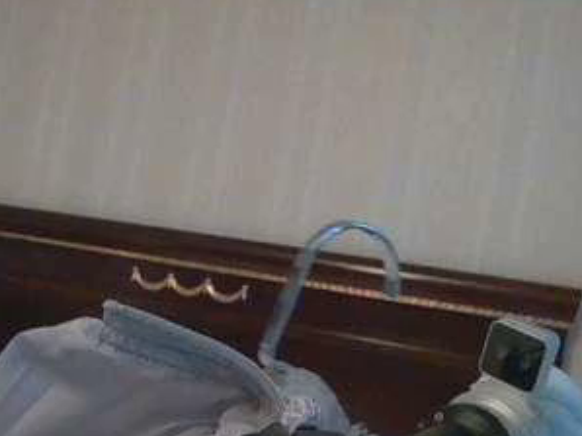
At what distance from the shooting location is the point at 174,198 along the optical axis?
216.8 centimetres

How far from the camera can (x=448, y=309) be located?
1.86 meters

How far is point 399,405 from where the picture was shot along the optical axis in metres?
1.86

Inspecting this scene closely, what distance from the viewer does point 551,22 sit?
6.471 ft

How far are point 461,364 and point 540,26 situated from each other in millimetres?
862

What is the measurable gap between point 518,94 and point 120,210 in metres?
1.12

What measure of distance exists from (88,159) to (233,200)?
48.4cm

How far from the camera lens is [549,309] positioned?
178.5 centimetres

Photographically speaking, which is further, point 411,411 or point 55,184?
point 55,184

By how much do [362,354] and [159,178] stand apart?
2.526 ft

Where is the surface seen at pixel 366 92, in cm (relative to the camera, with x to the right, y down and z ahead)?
(19.6, -32.7, 207.1)

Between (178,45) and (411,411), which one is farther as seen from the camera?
(178,45)

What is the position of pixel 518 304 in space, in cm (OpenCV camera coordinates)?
(52.6, 20.2, 180.6)

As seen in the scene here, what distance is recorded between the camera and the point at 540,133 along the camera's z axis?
1926 mm

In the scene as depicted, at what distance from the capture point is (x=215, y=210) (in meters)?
2.13

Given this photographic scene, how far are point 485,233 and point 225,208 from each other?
690 mm

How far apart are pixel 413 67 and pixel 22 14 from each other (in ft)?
4.12

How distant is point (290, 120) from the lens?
2115 millimetres

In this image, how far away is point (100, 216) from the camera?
2223 mm

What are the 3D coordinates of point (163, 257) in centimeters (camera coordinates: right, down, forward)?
(-35.2, 10.9, 209.6)
